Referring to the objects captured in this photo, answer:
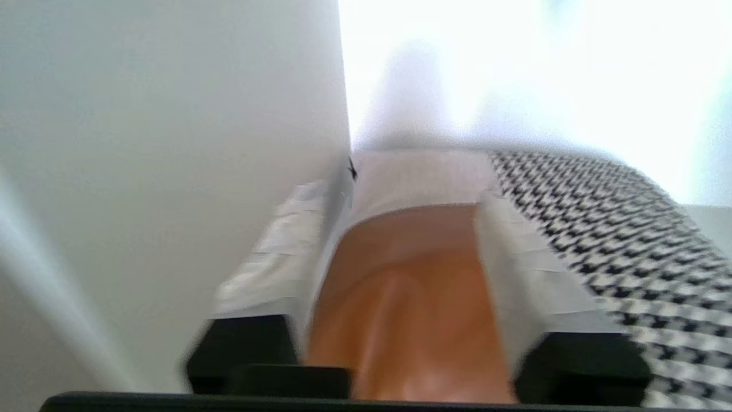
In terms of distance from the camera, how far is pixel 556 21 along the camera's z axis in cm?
46.3

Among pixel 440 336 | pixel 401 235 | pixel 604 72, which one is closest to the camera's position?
pixel 440 336

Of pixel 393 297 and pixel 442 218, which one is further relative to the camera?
pixel 442 218

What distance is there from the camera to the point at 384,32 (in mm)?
509

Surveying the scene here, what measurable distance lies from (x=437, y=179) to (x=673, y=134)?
0.335 metres

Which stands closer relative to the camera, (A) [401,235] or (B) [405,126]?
(A) [401,235]

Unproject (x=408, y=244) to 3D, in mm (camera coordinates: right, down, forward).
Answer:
(39, 34, 359)

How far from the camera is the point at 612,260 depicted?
0.324m

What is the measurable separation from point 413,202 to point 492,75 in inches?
8.71

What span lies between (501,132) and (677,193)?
28.0cm

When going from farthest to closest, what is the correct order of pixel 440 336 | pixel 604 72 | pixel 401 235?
pixel 604 72
pixel 401 235
pixel 440 336

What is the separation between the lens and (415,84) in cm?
54.4

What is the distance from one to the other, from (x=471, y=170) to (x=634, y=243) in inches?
8.37

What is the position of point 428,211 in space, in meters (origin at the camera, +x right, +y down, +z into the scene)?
(0.069, 0.002, 0.420)

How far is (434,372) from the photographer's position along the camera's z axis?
0.280 meters

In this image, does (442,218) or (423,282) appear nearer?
(423,282)

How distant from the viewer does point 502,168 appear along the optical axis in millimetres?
506

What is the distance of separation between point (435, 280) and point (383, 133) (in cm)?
34.3

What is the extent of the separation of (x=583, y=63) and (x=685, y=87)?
131mm

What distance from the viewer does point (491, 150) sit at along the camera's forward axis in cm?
57.8

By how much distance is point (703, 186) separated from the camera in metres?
0.541

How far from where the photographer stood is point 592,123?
52.3cm

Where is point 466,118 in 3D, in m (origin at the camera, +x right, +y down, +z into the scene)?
(0.148, -0.135, 0.558)
